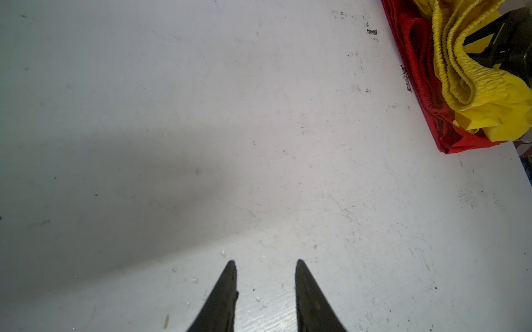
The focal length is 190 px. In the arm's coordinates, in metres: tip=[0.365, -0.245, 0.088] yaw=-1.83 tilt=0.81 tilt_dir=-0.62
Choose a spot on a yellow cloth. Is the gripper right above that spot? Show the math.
Yellow cloth: pixel (485, 101)
Spot straight below the gripper: (232, 248)
Offset right in the picture ≈ 0.320 m
Offset up in the picture ≈ 0.163 m
Picture right, in the arm's axes = (cos(yaw), sin(yaw)) = (cos(-1.83), sin(-1.83)) = (-0.256, -0.967)
Picture up, in the arm's axes = (-sin(yaw), cos(yaw)) = (0.967, -0.256)
Move = offset right × picture right + offset up × picture up = 0.320 × (-0.256, -0.967) + 0.163 × (0.967, -0.256) = (0.076, -0.351) m
New position = tip + move = (0.365, -0.245) + (0.076, -0.351) = (0.441, -0.596) m
Distance to move = √(0.076² + (-0.351)²) = 0.359 m
Lined up (within 0.02 m)? 0.359 ≥ 0.02, so no
